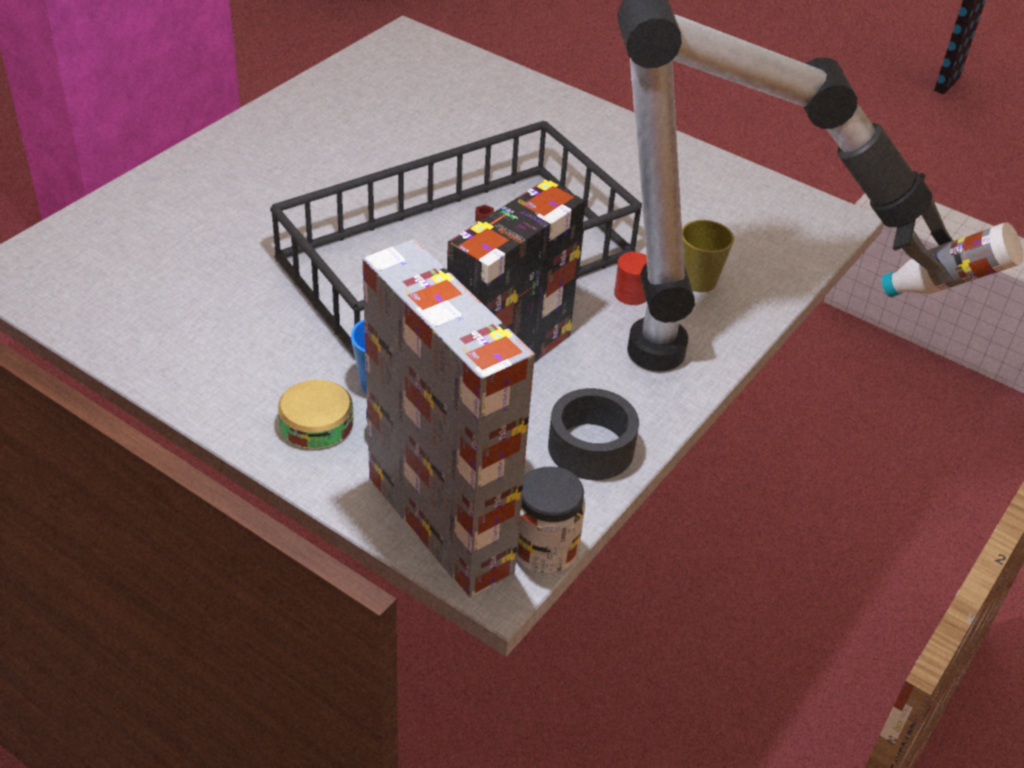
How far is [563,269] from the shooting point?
1.525 metres

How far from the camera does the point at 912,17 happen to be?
149.79 inches

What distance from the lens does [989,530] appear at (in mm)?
2367

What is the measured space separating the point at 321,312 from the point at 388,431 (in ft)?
1.103

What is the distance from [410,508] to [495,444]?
216 mm

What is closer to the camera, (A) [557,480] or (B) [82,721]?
(A) [557,480]

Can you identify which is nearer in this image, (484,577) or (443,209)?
(484,577)

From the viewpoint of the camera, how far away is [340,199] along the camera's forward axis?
5.565 ft

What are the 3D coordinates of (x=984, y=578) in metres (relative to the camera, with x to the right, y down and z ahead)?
(0.377, 0.155, 1.030)

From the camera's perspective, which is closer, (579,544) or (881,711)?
(579,544)

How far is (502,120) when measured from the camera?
6.503 ft

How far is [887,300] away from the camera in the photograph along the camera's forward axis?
2712 mm

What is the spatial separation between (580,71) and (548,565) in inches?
93.53

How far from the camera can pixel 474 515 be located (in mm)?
1236

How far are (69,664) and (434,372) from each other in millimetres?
653

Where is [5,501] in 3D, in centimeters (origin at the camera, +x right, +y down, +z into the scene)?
(-52.5, 12.2, 133.8)

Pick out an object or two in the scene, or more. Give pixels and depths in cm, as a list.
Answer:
- can (315, 413): 145.6 cm
- cup (705, 252): 164.8 cm

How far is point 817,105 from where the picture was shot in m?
1.416
